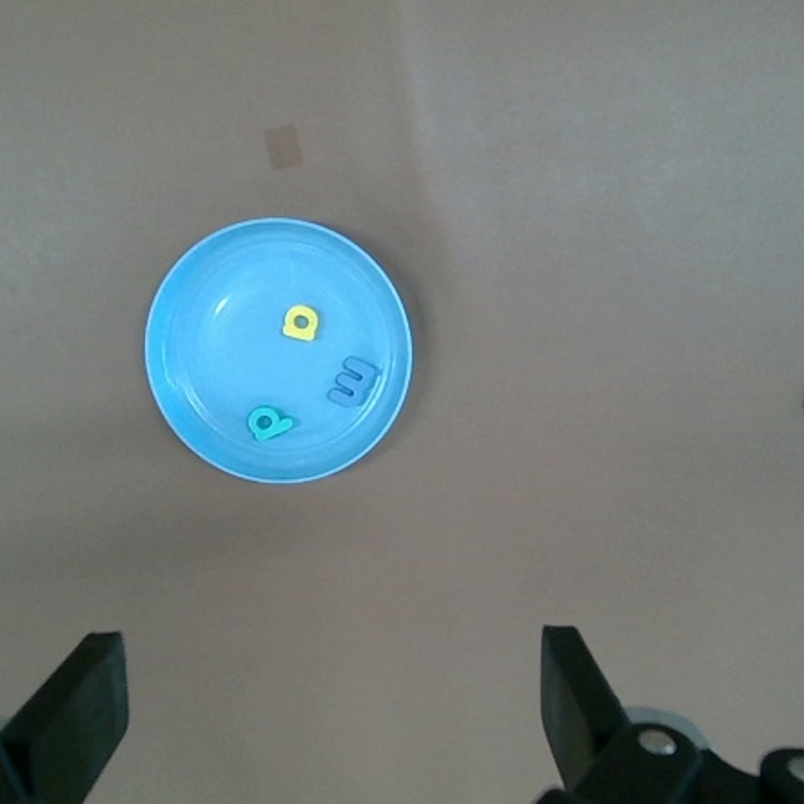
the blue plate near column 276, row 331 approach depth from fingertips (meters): 0.380
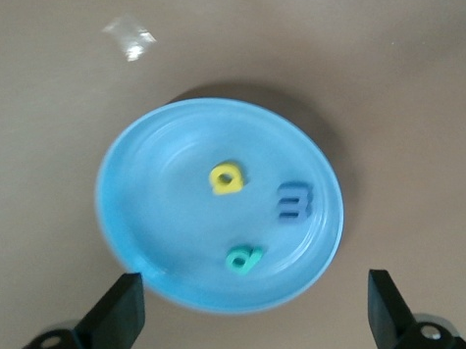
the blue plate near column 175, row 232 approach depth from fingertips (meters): 0.168
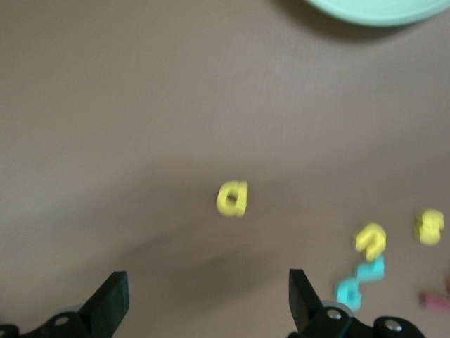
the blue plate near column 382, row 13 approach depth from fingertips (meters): 0.065
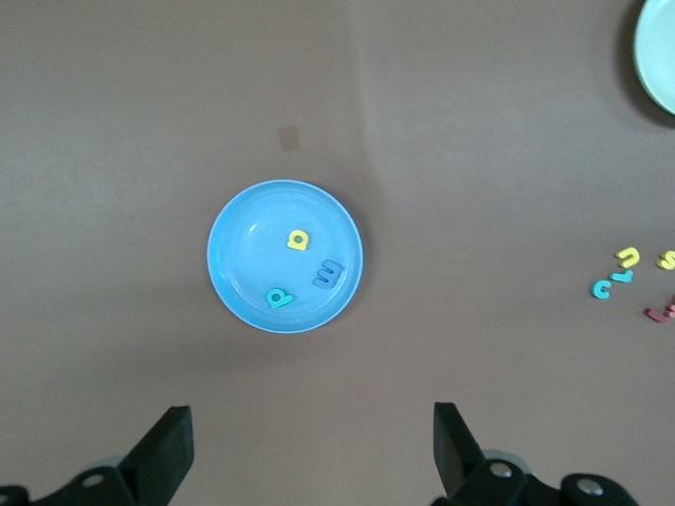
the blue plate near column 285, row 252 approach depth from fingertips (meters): 0.379
